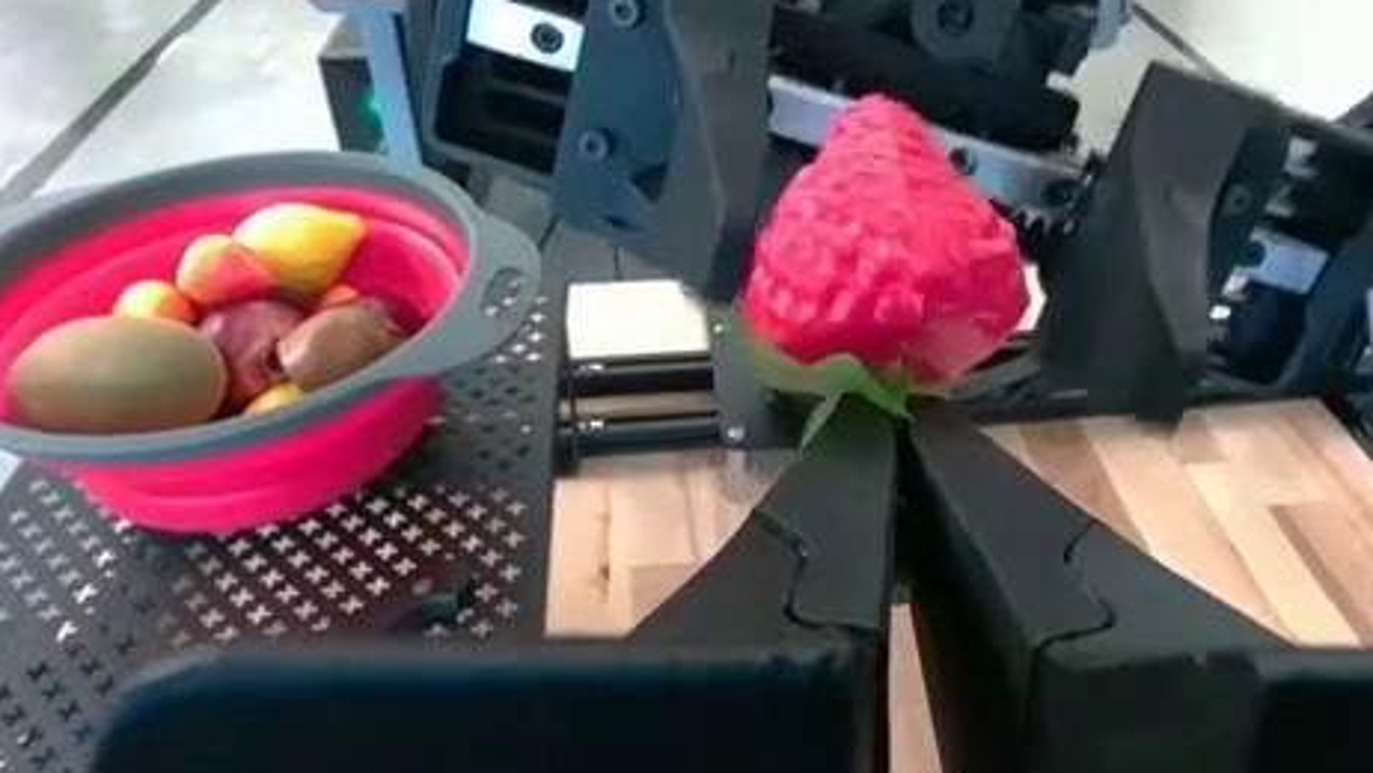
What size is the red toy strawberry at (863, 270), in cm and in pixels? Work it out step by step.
True size ≈ 3.0 cm
Edge pixels: (762, 342), (976, 191)
Size in pixels = √((976 - 762)² + (342 - 191)²) = 262 px
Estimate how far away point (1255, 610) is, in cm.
53.7
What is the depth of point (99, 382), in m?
0.335
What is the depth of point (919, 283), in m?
0.099
